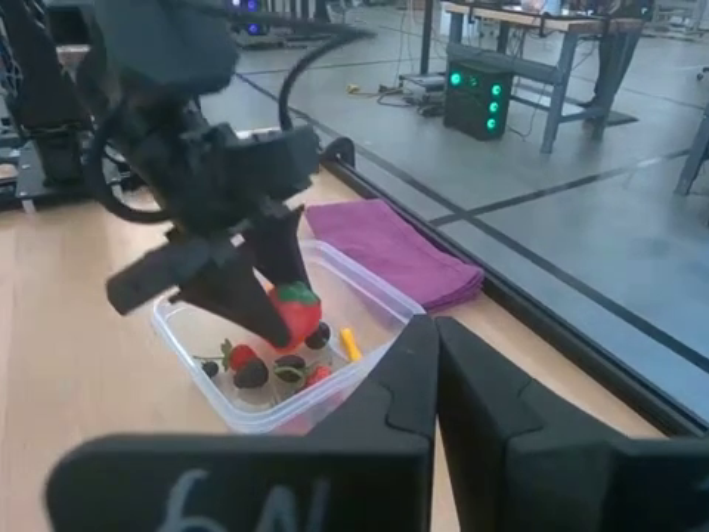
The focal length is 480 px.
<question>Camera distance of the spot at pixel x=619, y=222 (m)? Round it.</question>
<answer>About 2.46 m.</answer>
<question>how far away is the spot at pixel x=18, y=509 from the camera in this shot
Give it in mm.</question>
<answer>Close to 322 mm.</answer>
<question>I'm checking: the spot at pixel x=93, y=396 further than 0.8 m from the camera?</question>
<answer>no</answer>
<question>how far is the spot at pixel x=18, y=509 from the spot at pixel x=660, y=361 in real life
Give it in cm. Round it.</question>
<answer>It's about 185 cm.</answer>
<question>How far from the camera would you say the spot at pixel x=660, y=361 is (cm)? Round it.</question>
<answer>162 cm.</answer>
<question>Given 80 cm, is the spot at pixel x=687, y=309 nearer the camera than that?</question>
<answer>no</answer>
